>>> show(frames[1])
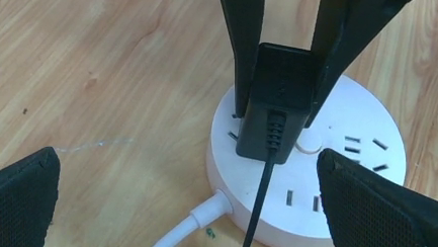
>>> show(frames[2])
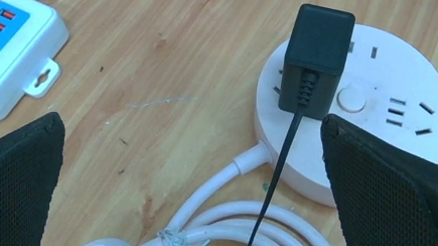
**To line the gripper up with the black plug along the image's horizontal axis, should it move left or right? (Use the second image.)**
right

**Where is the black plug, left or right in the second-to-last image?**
right

